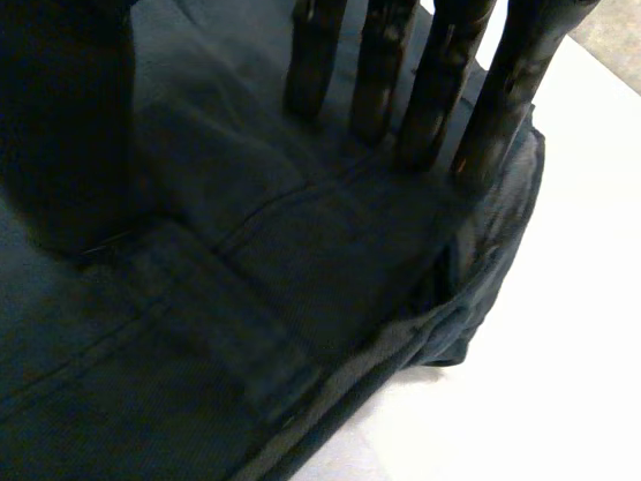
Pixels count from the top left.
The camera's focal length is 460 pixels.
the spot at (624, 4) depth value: 19.5 inches.
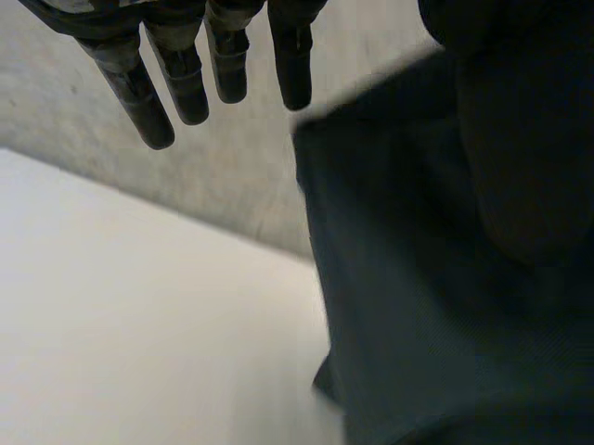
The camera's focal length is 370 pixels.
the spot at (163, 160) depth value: 22.7 inches.
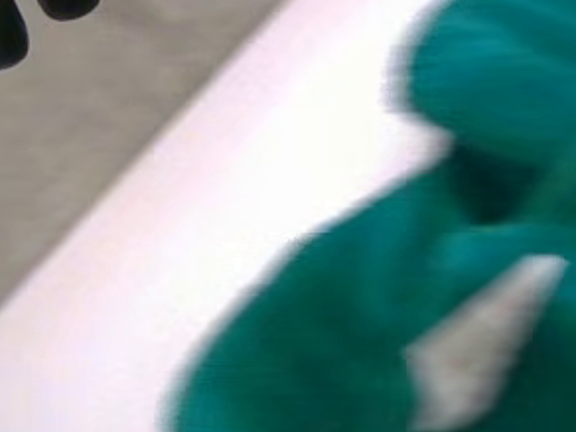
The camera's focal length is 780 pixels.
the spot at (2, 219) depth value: 27.0 inches.
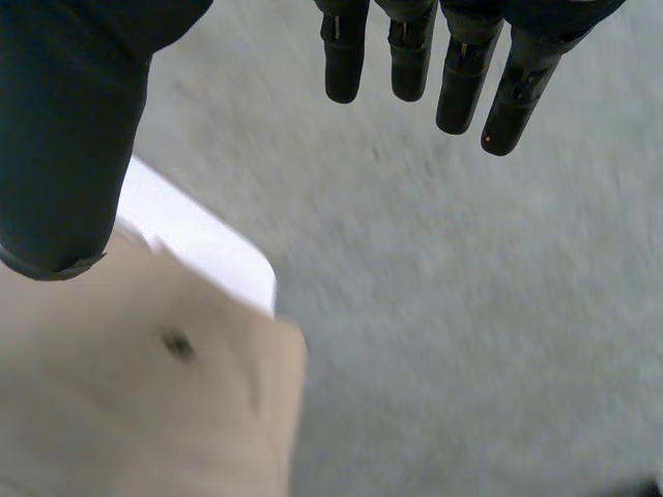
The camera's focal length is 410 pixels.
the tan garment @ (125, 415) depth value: 7.4 inches.
